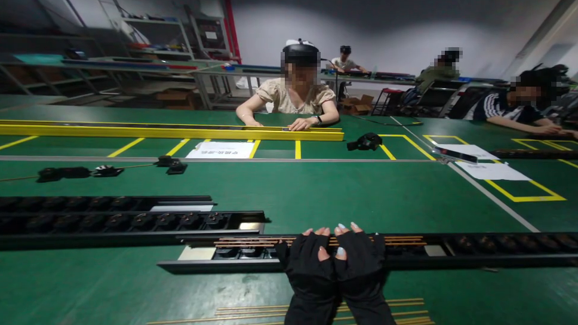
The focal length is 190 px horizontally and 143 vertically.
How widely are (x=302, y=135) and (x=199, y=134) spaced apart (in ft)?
1.378

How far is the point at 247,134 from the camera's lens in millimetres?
831

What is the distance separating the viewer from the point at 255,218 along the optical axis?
1.545ft

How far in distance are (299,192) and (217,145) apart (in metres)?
0.458

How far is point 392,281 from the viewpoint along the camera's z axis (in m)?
0.333

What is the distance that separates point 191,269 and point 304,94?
108.5cm

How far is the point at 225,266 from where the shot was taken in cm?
36.0

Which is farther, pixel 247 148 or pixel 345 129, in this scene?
pixel 345 129

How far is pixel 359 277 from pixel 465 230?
0.337 metres

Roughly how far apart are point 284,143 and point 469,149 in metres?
1.284

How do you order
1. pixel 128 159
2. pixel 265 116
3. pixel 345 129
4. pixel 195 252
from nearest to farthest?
pixel 195 252 → pixel 128 159 → pixel 345 129 → pixel 265 116

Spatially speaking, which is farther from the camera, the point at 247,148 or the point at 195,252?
the point at 247,148

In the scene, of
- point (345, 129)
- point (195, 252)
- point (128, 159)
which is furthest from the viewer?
point (345, 129)

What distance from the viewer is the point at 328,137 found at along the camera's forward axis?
801 millimetres

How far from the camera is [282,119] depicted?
123.3 centimetres

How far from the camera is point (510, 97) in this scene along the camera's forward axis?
3.611 feet

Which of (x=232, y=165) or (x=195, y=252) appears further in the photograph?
(x=232, y=165)

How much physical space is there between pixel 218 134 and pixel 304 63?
64.8 centimetres

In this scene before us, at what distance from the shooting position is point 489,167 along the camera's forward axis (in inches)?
25.31

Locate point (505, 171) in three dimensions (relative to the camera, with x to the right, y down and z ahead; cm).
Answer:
(85.6, 4.9, 61.8)

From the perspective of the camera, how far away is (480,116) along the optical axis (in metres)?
1.253

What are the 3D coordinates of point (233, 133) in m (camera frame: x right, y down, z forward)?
(-0.230, -0.165, 0.830)

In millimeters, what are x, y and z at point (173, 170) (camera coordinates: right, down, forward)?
(-367, 34, 673)
